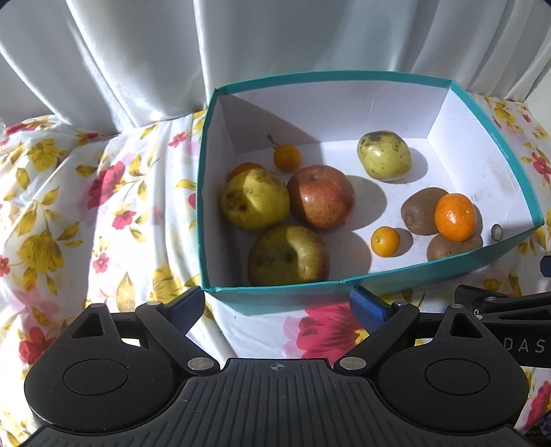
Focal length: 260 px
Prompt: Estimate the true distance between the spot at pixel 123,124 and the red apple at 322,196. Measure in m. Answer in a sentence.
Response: The spot at pixel 123,124 and the red apple at 322,196 sit about 0.381 m from each other.

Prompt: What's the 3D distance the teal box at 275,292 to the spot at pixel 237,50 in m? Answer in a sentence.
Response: The real-world distance between the teal box at 275,292 and the spot at pixel 237,50 is approximately 0.307 m.

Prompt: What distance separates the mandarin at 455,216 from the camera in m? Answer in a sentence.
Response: As far as I can tell, the mandarin at 455,216 is 0.189 m from the camera.

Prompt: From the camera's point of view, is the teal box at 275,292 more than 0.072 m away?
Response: yep

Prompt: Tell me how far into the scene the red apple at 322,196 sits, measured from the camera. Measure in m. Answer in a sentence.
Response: In camera coordinates, the red apple at 322,196 has a depth of 0.217 m.

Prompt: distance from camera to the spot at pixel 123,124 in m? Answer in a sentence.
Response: Along the camera's viewing axis, the spot at pixel 123,124 is 0.374 m out.

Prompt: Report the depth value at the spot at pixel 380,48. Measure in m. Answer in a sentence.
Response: Looking through the camera, the spot at pixel 380,48 is about 0.301 m away.

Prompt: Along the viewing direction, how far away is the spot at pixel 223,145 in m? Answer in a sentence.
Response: The distance from the camera to the spot at pixel 223,145 is 0.255 m.

